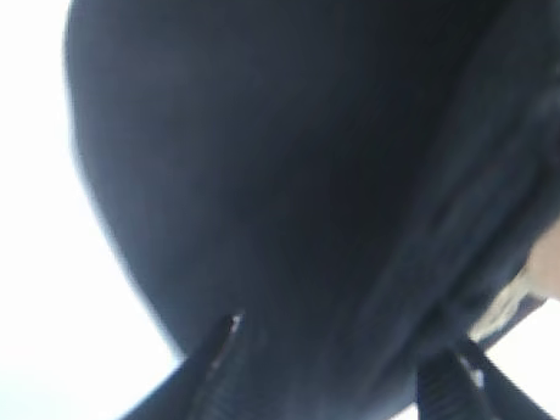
**Quick one: depth of the spot at (444, 398), in millimetres? Roughly is fine.**
93

**Estimate the distance that separates the spot at (130, 399) and the spot at (12, 38). (Unit: millimetres) Roughly is fine.**
139

**which one is more distant the spot at (194, 396) or the spot at (130, 399)**
spot at (130, 399)

**is the spot at (457, 370) further away than 190 mm from cam**
No

**Please identify which of the spot at (438, 370) and the spot at (12, 38) is nearest the camera.**
spot at (438, 370)

**Where along the depth axis is the spot at (424, 378), counting from the camera, in millimetres? Roughly is fine.**
106

**If you stretched a string from the spot at (438, 370) straight to the spot at (424, 378), how long would it be, in millimetres? Roughly is fine.**
10

